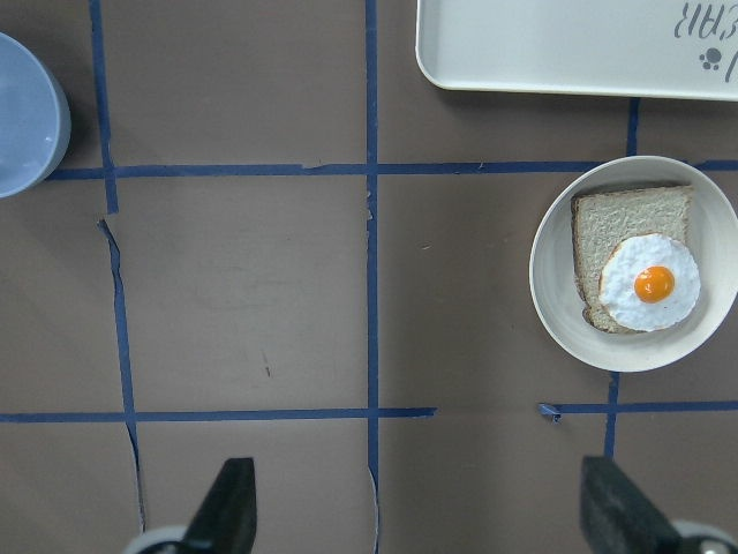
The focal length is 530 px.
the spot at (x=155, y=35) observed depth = 46.9 centimetres.
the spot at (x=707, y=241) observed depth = 50.2 centimetres.
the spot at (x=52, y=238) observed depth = 49.7 centimetres.
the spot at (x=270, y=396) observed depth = 52.7 centimetres.
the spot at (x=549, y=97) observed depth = 48.4 centimetres.
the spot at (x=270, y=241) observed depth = 50.2 centimetres.
